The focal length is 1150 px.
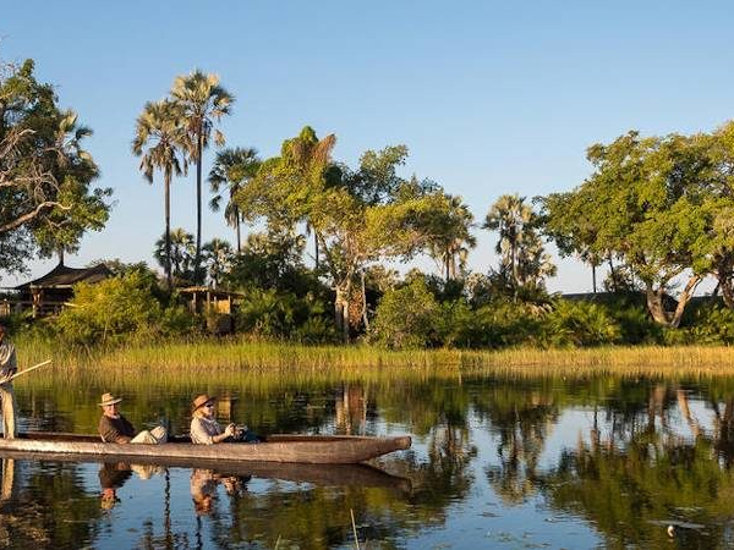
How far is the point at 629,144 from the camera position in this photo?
4809 cm

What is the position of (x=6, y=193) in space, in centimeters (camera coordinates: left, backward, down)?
(1427, -4463, -323)

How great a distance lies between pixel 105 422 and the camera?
14.5 m

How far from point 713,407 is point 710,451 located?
7.11 m

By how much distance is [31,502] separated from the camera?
37.3 ft

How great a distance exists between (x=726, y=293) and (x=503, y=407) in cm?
2999

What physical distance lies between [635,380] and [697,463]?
1667cm

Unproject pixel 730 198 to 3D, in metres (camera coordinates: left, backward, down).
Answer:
(-14.06, -46.32, -2.97)

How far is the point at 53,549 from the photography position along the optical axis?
921cm

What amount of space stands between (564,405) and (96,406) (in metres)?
9.12

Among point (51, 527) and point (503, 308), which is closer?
point (51, 527)

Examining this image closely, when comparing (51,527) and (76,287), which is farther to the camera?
(76,287)

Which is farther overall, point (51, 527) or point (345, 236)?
point (345, 236)

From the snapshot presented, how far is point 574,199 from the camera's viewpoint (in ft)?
163

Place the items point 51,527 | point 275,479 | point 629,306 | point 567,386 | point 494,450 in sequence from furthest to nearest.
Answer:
point 629,306
point 567,386
point 494,450
point 275,479
point 51,527

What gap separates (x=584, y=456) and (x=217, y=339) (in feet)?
82.1

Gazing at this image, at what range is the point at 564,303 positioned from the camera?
44.2 meters

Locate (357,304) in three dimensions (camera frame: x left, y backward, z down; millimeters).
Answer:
(376, -45292, 1174)

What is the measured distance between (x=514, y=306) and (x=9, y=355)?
102 feet

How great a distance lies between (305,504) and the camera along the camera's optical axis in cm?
1146

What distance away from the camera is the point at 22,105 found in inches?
1714

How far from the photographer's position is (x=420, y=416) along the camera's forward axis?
809 inches

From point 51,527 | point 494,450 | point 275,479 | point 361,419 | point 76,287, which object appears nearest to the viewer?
point 51,527
